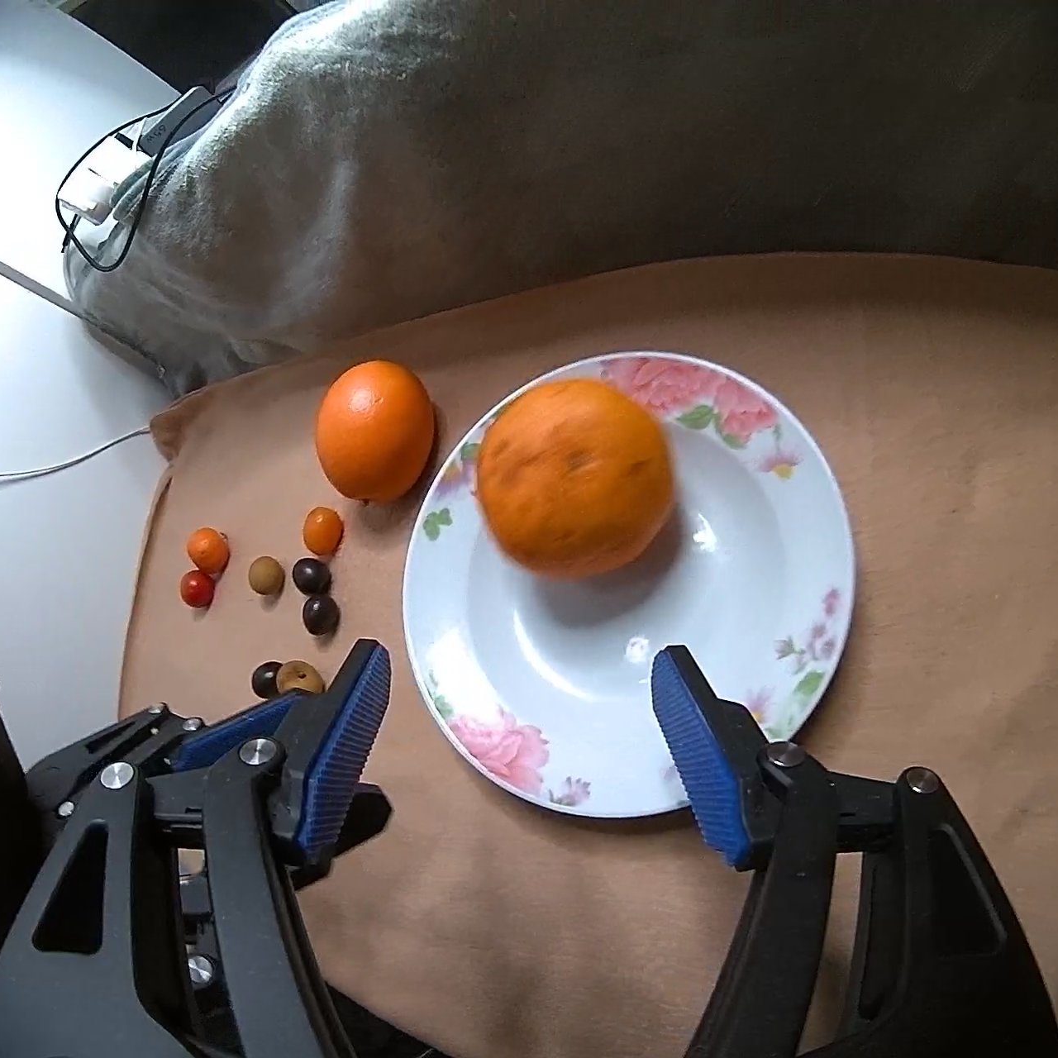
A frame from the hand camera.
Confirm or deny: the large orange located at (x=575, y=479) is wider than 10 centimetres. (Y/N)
N

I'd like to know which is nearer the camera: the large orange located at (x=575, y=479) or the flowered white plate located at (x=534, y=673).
large orange

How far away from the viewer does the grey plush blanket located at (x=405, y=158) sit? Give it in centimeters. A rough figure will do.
17

